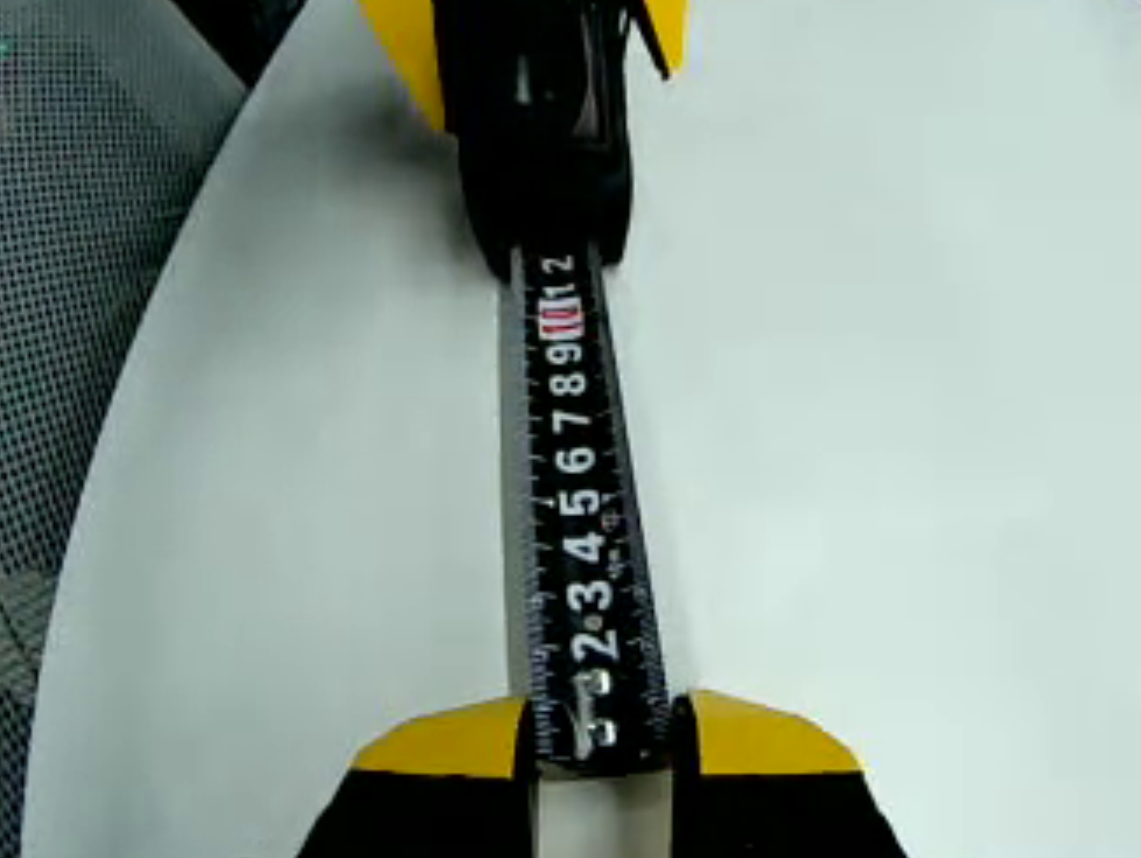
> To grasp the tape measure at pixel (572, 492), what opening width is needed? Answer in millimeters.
26 mm.
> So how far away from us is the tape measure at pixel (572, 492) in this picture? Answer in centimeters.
14.7 cm.
